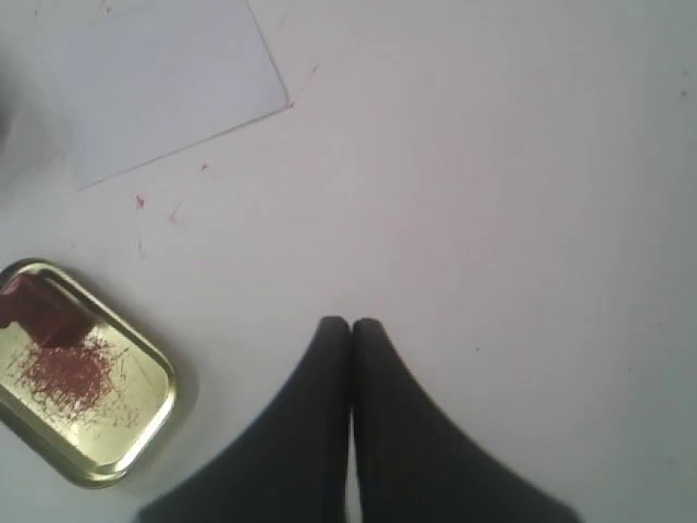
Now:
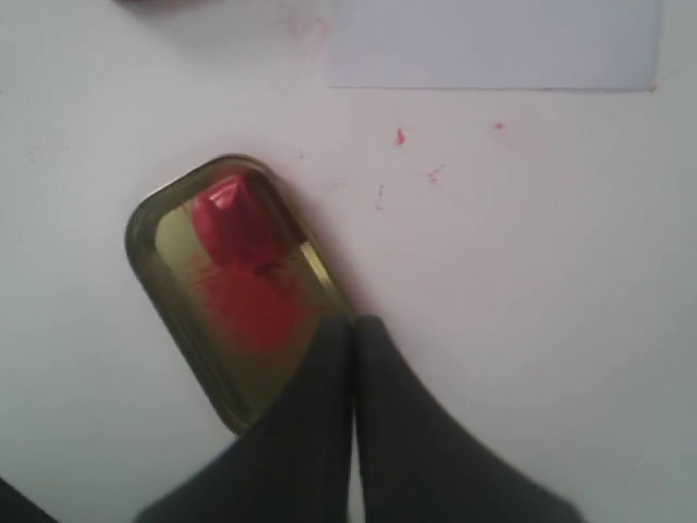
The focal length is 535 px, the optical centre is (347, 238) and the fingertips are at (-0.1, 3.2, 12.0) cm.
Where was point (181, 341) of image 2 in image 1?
[23, 432]
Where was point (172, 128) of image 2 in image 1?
out of view
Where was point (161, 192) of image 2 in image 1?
out of view
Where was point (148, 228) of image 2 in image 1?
out of view
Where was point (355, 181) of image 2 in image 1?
[118, 245]
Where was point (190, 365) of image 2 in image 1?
[35, 450]
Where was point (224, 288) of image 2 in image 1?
[43, 370]
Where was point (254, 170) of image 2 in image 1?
[40, 269]
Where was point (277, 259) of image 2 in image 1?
[78, 329]
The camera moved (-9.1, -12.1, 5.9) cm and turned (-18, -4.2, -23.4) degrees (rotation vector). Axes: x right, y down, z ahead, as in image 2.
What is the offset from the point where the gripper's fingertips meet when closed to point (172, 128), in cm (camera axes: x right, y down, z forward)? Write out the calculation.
Same point in image 1: out of view, so can't triangulate
Estimated depth ≈ 27.1 cm
Right of the camera = (x - centre x) * depth / focal length = (172 - 347) * 27.1 / 535 = -8.9 cm
Down from the camera = (y - centre y) * depth / focal length = (128 - 238) * 27.1 / 535 = -5.6 cm
Offset = (right, down, depth) - fingertips = (-8.9, -5.6, 27.1) - (-0.1, 3.2, 12.0) = (-8.8, -8.8, 15.1) cm
If I closed now, would that point be between the fingertips? no
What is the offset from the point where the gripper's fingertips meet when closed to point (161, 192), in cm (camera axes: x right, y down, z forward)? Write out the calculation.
Same point in image 1: out of view, so can't triangulate
Estimated depth ≈ 26.6 cm
Right of the camera = (x - centre x) * depth / focal length = (161 - 347) * 26.6 / 535 = -9.2 cm
Down from the camera = (y - centre y) * depth / focal length = (192 - 238) * 26.6 / 535 = -2.3 cm
Offset = (right, down, depth) - fingertips = (-9.2, -2.3, 26.6) - (-0.1, 3.2, 12.0) = (-9.1, -5.5, 14.6) cm
If I closed now, would that point be between the fingertips? no
